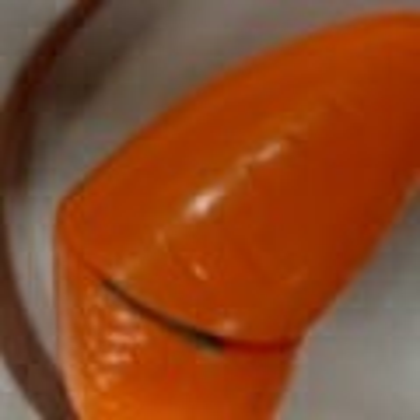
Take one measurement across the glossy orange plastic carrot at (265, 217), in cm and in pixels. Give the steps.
Physical span ~ 3.7 cm
Endpoints: (61, 217), (393, 217)
Apparent span = 393 - 61 = 332 px
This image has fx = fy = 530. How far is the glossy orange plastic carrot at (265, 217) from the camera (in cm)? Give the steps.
Distance = focal length * physical span / apparent span = 530 * 3.7 / 332 = 5.9 cm
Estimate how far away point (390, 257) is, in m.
0.10
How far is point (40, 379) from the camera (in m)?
0.10
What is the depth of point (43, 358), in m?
0.10
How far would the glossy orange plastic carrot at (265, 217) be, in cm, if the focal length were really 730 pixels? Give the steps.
Distance = focal length * physical span / apparent span = 730 * 3.7 / 332 = 8.1 cm
